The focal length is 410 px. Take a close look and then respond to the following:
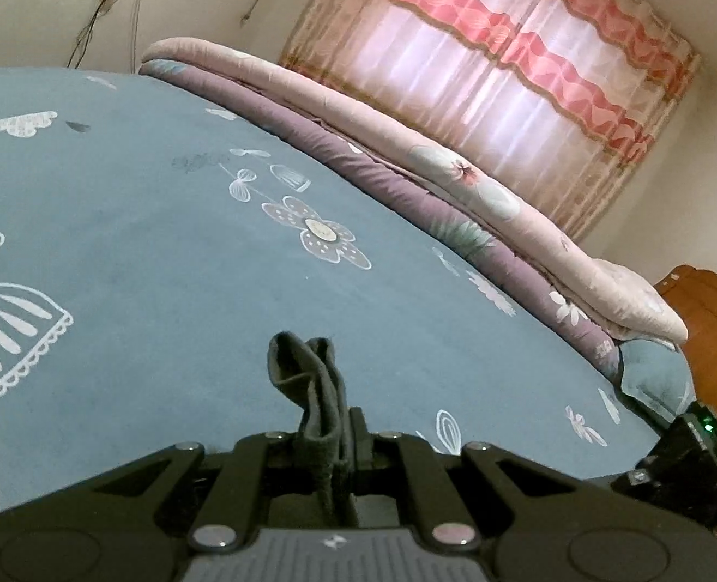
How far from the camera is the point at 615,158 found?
7.004 ft

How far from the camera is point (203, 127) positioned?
0.72 m

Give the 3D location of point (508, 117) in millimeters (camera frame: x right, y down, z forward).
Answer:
(919, -1064, 2207)

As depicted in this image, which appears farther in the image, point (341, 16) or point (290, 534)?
point (341, 16)

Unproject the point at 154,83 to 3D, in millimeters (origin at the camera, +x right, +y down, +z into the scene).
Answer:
(-534, -573, 892)

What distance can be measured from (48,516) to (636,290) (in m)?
1.39

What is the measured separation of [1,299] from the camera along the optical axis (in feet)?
0.62

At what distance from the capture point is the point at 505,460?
0.276 ft

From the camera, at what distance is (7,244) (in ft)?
0.73

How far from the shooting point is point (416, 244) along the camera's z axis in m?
0.86

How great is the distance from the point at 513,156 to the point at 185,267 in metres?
2.40

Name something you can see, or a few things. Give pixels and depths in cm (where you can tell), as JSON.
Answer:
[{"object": "blue bedsheet", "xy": [132, 214], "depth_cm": 35.1}, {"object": "green light", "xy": [709, 426]}, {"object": "dark green garment", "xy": [317, 383], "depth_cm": 11.8}]

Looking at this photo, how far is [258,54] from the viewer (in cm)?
225.5

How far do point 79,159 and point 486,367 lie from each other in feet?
1.94

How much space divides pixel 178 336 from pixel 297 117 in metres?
0.88

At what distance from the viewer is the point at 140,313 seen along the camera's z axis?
260mm

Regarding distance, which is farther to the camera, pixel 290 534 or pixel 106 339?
pixel 106 339

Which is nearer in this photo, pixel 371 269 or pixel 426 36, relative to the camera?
pixel 371 269
